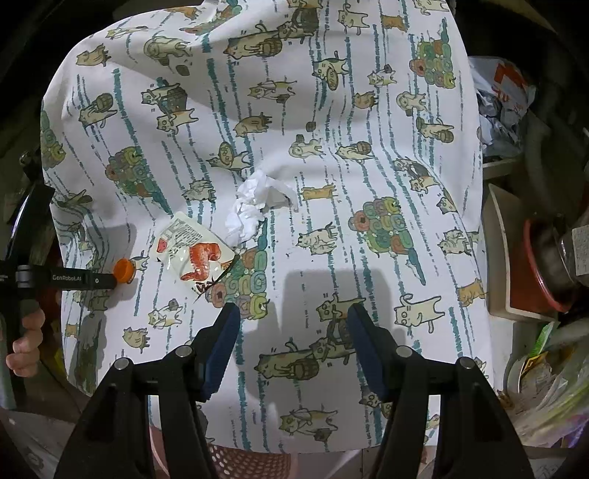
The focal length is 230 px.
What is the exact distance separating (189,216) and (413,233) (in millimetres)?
269

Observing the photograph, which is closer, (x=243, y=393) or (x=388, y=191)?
(x=243, y=393)

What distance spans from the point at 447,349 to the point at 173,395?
20.8cm

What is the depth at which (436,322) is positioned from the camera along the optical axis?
0.17m

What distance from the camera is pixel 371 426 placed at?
13.3 centimetres

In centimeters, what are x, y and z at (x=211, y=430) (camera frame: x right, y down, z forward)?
(-7.3, 16.0, 14.0)

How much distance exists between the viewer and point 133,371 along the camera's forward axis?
0.06 meters

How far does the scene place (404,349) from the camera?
74 millimetres

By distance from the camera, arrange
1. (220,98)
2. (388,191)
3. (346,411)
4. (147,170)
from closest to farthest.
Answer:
(346,411) → (220,98) → (147,170) → (388,191)

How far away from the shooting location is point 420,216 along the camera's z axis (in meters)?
0.23

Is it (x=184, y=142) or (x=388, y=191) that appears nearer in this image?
(x=184, y=142)

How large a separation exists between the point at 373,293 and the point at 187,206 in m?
0.24

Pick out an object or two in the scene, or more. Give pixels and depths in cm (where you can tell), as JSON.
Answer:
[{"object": "white sauce packet", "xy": [193, 251], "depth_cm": 22.4}, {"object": "crumpled white tissue", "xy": [254, 210], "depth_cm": 23.9}, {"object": "pink mesh basket", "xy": [250, 462]}]

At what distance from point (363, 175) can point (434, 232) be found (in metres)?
0.11

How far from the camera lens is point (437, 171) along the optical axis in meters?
0.26

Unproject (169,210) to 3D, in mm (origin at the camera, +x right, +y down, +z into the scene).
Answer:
(-165, -50, 263)

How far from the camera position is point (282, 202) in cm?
26.0

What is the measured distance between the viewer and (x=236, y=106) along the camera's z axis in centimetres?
19.8
